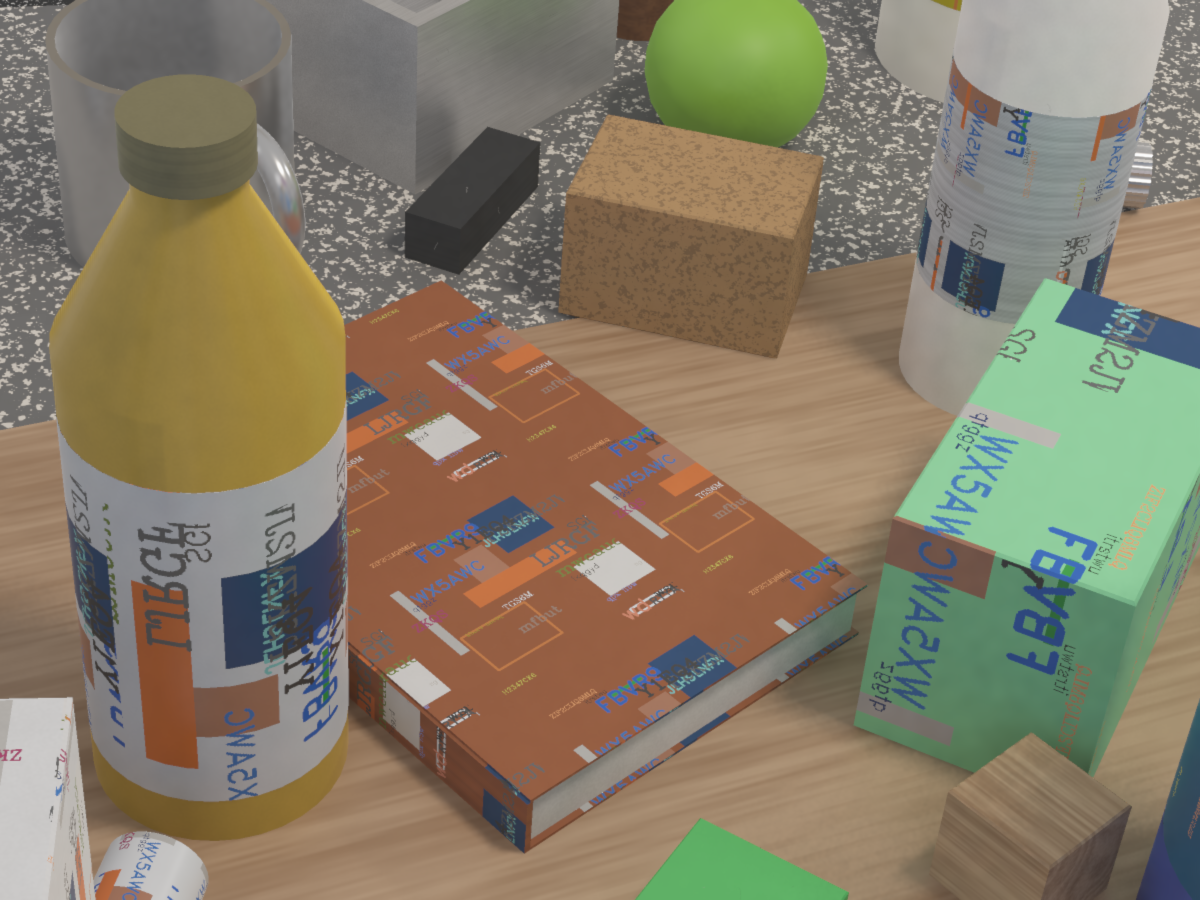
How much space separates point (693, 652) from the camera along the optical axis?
634 mm

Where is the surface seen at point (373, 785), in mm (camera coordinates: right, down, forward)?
(-60, 89, 616)

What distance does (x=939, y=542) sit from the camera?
0.592 meters

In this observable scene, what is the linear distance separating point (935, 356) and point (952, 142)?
7.5 cm

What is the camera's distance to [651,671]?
2.058 ft

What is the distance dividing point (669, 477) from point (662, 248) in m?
0.099

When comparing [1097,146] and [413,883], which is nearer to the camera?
[413,883]

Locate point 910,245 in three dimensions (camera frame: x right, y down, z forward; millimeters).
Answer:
(111, -73, 831)

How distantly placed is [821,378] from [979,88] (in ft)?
0.394

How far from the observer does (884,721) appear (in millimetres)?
637

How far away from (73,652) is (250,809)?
8.6cm

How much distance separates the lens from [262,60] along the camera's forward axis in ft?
2.614

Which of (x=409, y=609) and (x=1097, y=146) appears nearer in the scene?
(x=409, y=609)

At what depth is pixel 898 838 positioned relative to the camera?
0.613 meters

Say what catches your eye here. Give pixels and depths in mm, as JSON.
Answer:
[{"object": "cube", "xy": [1029, 829], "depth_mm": 575}, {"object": "block", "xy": [471, 200], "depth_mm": 801}]

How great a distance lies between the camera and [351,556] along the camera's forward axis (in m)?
0.655

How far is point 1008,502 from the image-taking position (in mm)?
602

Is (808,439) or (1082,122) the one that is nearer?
(1082,122)
